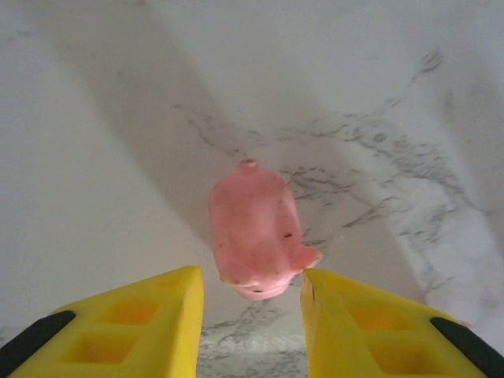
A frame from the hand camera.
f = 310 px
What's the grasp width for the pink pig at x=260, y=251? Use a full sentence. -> The true width of the pink pig at x=260, y=251 is 3.0cm.
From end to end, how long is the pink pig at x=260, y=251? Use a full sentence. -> The actual length of the pink pig at x=260, y=251 is close to 4.3cm.
